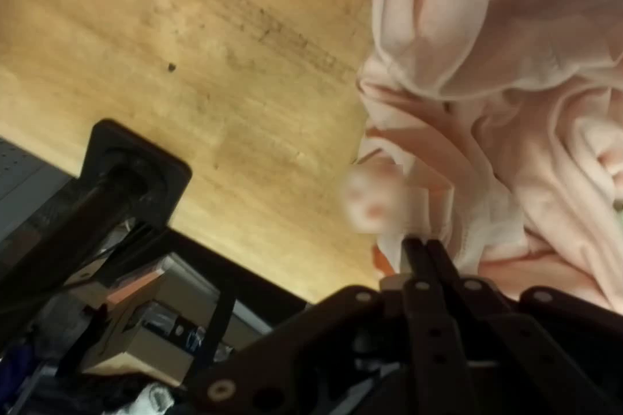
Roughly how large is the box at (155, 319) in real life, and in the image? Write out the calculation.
Real span ≈ 22.6 cm
Edges: (131, 372), (176, 277)
Span in pixels = √((176 - 131)² + (372 - 277)²) = 105 px
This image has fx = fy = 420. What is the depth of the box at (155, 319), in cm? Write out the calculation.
Distance from the camera = focal length × real span / span in pixels = 420 × 22.6 / 105 = 90.4 cm
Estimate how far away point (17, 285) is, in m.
0.240
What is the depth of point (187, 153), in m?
0.320
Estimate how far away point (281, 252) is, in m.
0.377
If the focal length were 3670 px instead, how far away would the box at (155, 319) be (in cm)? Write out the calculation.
Distance from the camera = focal length × real span / span in pixels = 3670 × 22.6 / 105 = 789.9 cm
